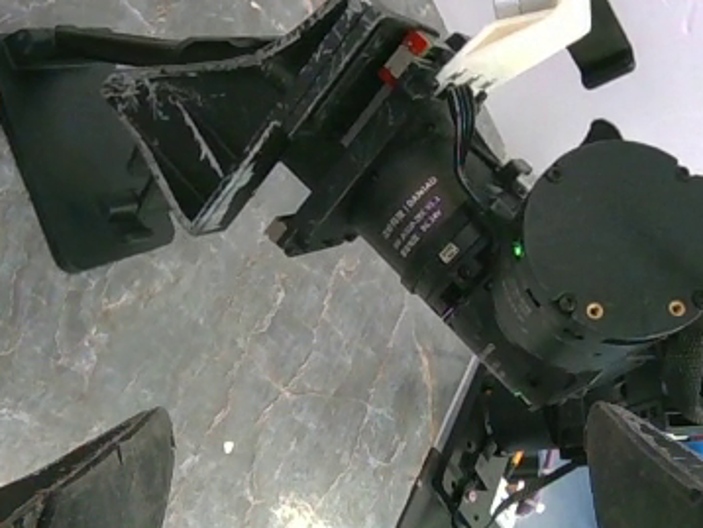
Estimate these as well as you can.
viewer distance to the surface at (529, 275) - 8.2 inches
front-most of the surface at (12, 112), the surface at (144, 128) - the surface at (144, 128)
viewer distance to the surface at (224, 472) - 16.6 inches
viewer distance to the surface at (222, 424) - 16.9 inches
the surface at (4, 93) depth from viewpoint - 14.4 inches
the surface at (446, 299) depth - 11.1 inches
